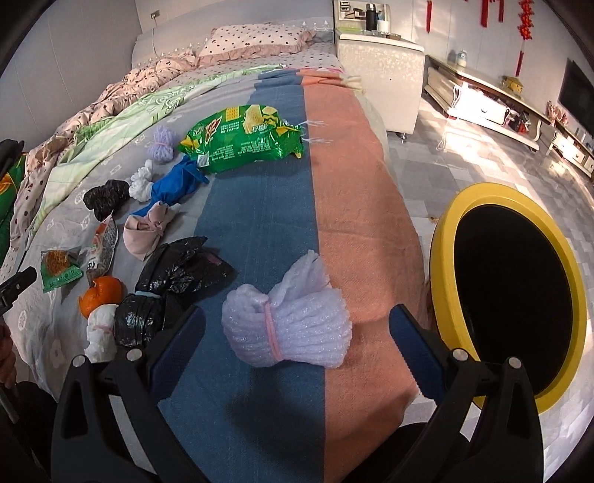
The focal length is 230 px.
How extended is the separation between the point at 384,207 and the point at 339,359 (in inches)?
6.79

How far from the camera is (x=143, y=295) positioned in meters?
0.15

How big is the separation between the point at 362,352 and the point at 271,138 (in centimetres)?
21.9

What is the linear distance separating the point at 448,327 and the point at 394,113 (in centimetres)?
126.9

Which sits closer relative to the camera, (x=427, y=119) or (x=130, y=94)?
(x=130, y=94)

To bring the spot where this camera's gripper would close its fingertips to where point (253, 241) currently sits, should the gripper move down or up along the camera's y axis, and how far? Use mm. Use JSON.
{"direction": "up", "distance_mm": 36}

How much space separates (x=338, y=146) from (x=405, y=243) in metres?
0.17

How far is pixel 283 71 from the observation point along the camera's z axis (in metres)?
0.53

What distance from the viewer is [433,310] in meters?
0.16

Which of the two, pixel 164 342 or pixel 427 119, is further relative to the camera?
pixel 427 119

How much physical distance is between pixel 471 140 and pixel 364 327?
5.972 feet

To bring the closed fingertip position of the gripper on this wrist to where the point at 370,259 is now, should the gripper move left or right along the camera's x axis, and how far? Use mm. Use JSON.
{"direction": "right", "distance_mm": 64}

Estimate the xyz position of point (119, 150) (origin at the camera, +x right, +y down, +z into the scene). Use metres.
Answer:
(-0.496, -0.253, 0.452)

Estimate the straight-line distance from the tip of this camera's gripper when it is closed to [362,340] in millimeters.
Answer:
69

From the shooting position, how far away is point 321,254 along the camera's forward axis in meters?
0.20

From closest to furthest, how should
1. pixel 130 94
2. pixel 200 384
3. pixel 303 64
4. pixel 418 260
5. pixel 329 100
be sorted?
pixel 200 384
pixel 418 260
pixel 329 100
pixel 303 64
pixel 130 94

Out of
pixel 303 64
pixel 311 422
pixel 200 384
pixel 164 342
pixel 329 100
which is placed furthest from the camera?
pixel 303 64

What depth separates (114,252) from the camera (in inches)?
9.39

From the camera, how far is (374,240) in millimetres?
210

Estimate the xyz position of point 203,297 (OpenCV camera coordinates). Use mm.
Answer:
(-82, 48, 183)

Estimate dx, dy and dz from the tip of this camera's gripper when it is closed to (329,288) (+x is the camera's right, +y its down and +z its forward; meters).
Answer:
(0.017, -0.009, 0.001)

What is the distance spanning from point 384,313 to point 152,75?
186.8cm

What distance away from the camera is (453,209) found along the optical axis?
188mm

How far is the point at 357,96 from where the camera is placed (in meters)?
0.41

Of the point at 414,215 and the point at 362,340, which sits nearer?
the point at 362,340

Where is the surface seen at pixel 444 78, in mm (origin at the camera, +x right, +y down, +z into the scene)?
(1238, -1377, 1247)

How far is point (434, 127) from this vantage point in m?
1.29
